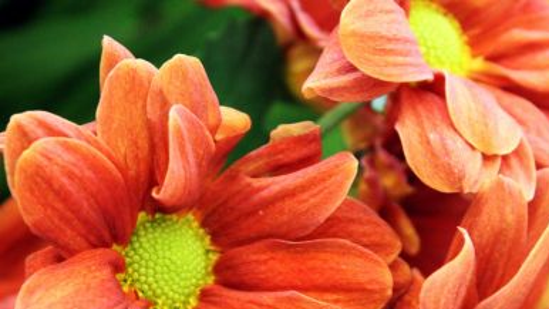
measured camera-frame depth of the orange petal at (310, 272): 24.1 cm
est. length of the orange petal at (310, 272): 2.4 cm
